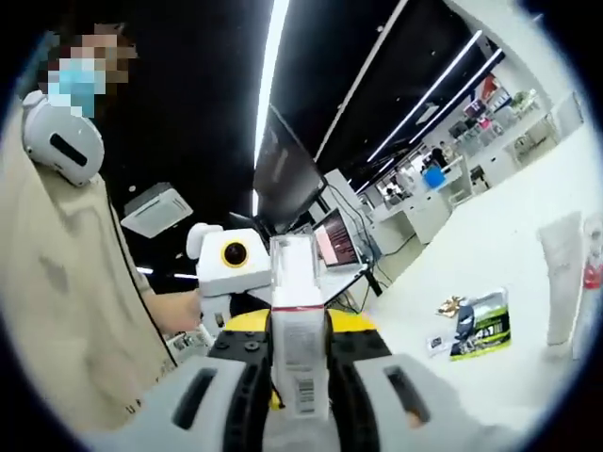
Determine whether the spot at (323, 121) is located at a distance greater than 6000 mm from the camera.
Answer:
no
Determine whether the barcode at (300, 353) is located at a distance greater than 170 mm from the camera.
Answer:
no
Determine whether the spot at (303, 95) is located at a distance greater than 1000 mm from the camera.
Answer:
yes
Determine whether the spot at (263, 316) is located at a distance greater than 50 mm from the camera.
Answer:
yes
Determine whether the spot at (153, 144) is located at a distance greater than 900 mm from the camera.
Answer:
yes
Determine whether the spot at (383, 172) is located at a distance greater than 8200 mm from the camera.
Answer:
no
